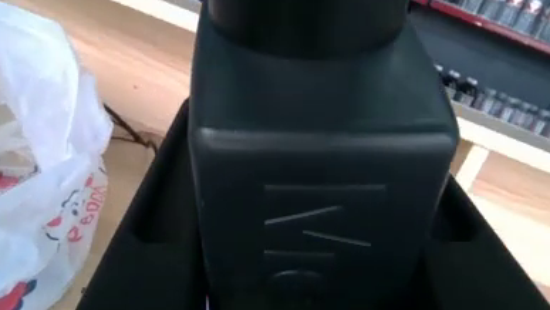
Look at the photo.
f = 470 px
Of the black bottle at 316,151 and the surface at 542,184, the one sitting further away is the surface at 542,184.
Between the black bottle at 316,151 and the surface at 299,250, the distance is 2.0 cm.
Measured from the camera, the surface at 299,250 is 7.2 cm away.
